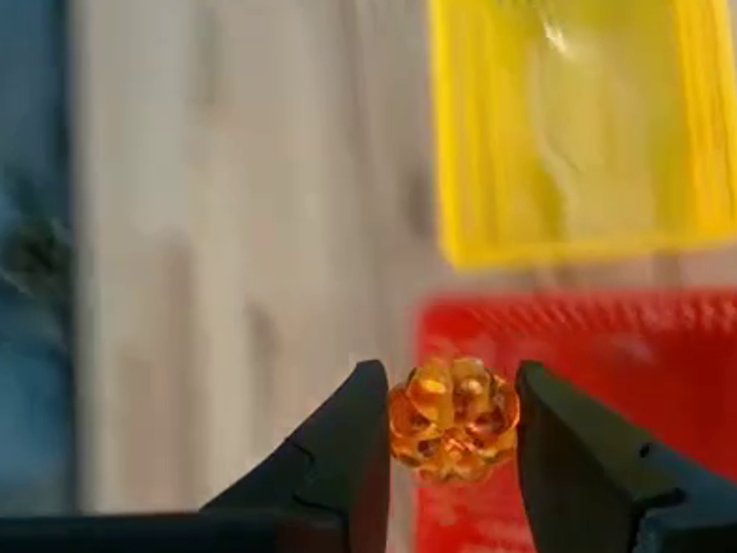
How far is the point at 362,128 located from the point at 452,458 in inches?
10.18

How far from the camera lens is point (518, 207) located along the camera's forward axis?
0.932 ft

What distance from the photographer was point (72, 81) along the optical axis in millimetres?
441

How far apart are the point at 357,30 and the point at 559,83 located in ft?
0.396

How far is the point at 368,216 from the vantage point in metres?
0.325

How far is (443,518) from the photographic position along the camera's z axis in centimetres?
25.2

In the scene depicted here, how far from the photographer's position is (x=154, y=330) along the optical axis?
385 millimetres

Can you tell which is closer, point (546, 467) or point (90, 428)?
point (546, 467)

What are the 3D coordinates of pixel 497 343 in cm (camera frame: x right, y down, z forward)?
(5.8, 3.0, 26.6)

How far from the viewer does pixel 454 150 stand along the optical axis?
260mm

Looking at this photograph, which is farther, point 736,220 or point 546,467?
point 736,220

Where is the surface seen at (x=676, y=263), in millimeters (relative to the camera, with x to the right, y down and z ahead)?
(134, -6, 256)

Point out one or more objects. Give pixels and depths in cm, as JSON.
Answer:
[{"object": "tiny translucent orange pumpkin-shaped trinket", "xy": [454, 422], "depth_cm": 9.6}]

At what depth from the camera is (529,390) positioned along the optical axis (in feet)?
0.295

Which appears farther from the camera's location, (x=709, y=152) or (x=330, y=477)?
(x=709, y=152)

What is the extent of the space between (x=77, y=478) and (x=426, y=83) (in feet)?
1.080

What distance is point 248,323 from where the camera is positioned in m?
0.353

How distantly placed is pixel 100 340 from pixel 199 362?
0.085 metres
